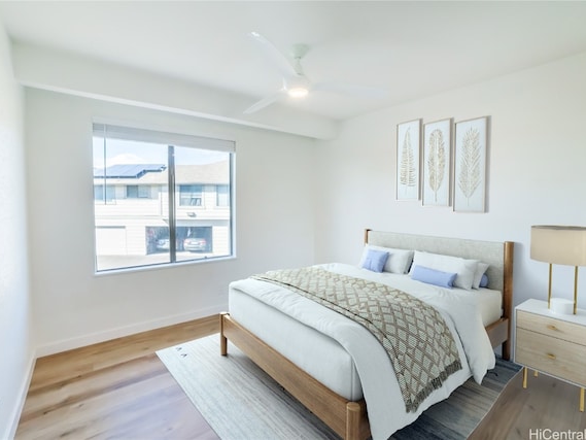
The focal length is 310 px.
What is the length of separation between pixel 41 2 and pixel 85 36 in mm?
374

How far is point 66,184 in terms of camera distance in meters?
2.92

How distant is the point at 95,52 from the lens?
243 cm

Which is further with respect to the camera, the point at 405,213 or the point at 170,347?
the point at 405,213

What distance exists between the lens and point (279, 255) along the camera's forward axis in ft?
15.1

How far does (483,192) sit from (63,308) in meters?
4.25

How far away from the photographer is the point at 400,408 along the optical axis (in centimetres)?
173

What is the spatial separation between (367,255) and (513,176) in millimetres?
1610

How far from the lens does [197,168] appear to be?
383 centimetres

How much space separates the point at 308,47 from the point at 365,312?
1.98 m

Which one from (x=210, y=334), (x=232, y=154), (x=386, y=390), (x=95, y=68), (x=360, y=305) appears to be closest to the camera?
(x=386, y=390)

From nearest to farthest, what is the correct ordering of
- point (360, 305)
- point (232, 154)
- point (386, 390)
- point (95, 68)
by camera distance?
1. point (386, 390)
2. point (360, 305)
3. point (95, 68)
4. point (232, 154)

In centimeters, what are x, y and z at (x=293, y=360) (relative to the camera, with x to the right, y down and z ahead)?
(0, 95, 211)

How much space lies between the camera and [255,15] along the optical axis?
1996 millimetres

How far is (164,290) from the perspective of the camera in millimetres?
3558

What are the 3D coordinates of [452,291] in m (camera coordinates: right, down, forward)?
(1.40, 0.62, 2.77)

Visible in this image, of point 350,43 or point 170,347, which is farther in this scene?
point 170,347

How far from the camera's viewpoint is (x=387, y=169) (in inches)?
156

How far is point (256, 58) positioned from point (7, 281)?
2.38 metres

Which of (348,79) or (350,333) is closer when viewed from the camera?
(350,333)

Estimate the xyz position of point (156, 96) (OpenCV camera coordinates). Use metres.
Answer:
(-1.32, -1.19, 2.96)

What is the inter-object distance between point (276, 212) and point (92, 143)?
239 cm

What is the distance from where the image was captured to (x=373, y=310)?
81.8 inches
